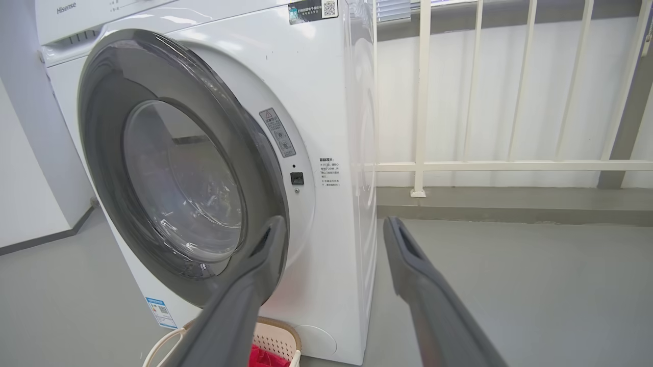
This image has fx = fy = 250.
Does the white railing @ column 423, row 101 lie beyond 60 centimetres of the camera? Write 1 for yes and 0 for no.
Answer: 1
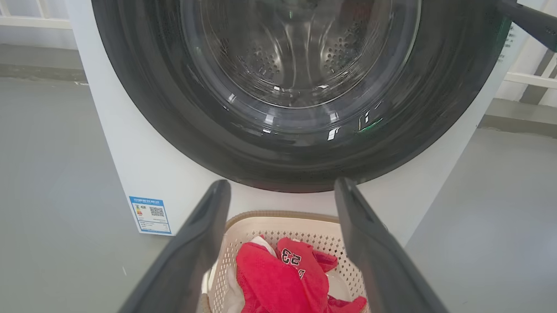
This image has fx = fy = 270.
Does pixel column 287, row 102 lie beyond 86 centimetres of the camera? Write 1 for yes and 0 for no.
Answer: 0
